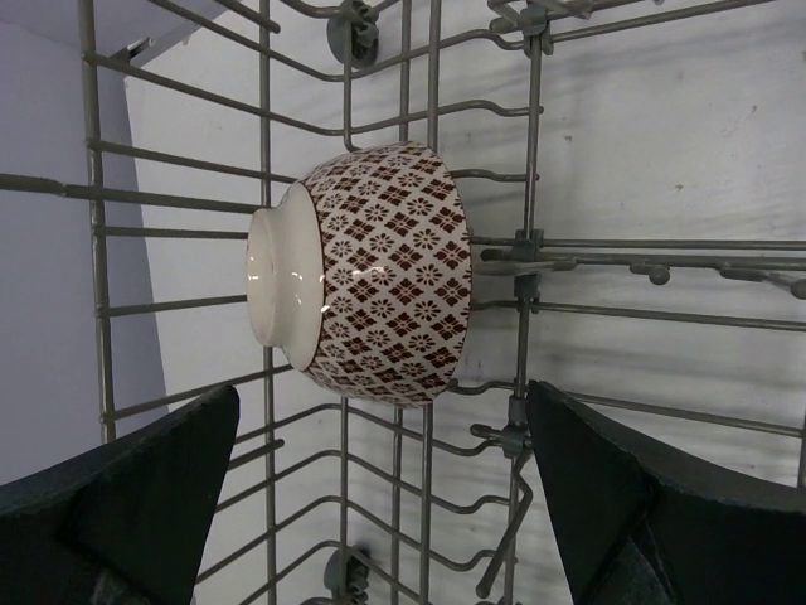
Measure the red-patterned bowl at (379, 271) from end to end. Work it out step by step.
Actual span ≈ 9.4 cm
Edge pixels: (352, 153), (366, 399)
Span in the image = √((366 - 352)² + (399 - 153)²) = 246 px
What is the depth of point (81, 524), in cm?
7.4
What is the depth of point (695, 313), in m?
0.216
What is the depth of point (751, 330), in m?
0.205
